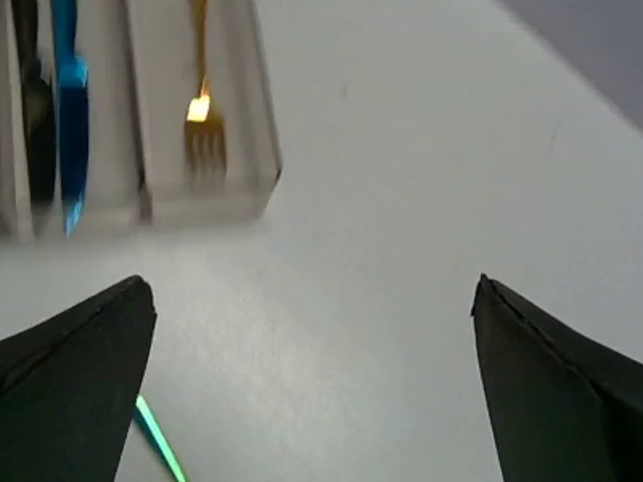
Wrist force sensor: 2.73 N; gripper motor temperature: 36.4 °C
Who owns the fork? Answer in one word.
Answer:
Unknown
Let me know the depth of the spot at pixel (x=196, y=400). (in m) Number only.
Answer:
0.392
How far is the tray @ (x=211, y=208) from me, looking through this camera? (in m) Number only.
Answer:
0.432
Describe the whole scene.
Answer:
A robot's gripper looks down on a pale surface, with its dark fingers at the lower left and lower right. Light-coloured compartments at the upper left hold colourful cutlery, and a thin, shiny blue-green object pokes out near the left finger. Much of the surface is bare, and the picture is a little blurry.
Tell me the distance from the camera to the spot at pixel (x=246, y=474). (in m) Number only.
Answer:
0.385
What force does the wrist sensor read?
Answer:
2.73 N
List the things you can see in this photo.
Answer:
There is a gold fork, a blue knife, a dark utensil, pale trays, a shiny blue-green object, a pale surface and two dark gripper fingers.
